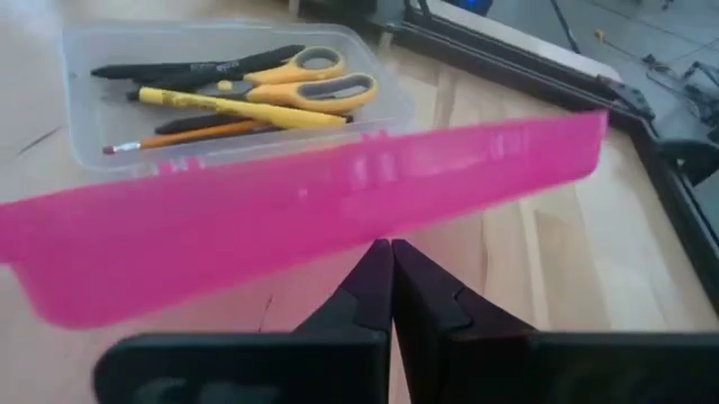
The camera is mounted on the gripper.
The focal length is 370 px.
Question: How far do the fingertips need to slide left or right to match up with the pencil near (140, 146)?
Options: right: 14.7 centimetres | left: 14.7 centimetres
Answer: left: 14.7 centimetres

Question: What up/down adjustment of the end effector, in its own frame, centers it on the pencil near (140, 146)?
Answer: up: 0.7 centimetres

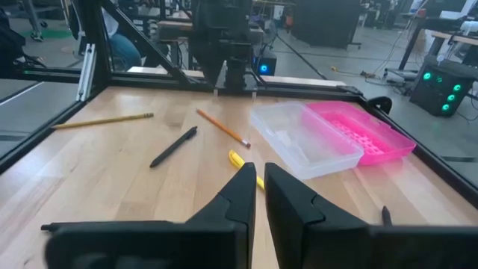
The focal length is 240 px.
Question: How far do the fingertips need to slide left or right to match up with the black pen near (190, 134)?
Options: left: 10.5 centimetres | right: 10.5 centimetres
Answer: left: 10.5 centimetres

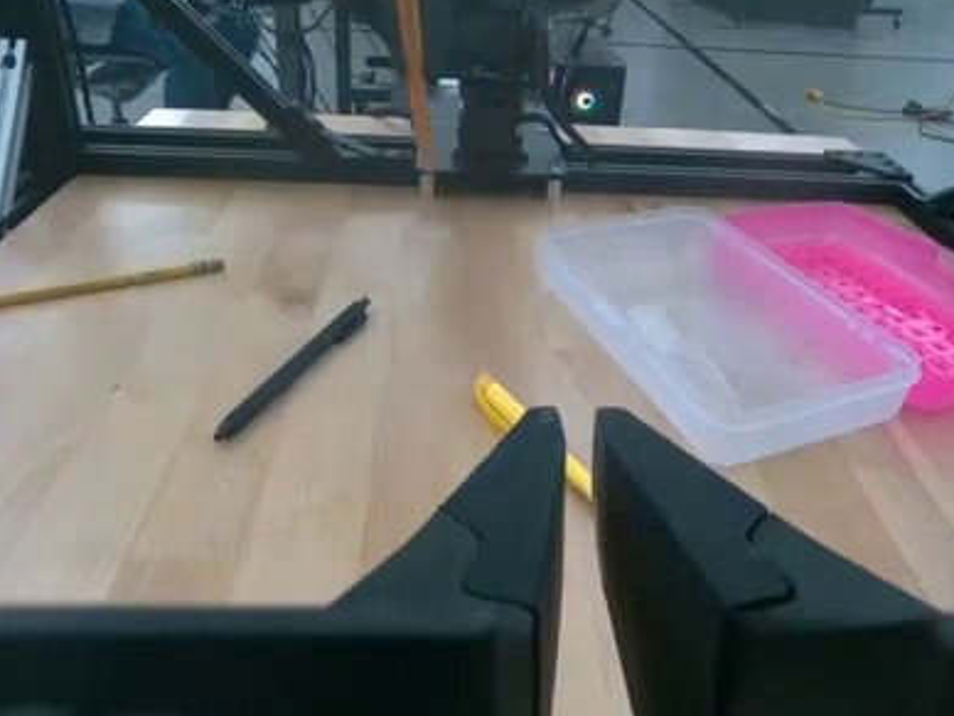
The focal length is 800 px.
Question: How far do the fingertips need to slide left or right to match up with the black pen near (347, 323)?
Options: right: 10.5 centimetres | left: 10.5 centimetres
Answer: left: 10.5 centimetres

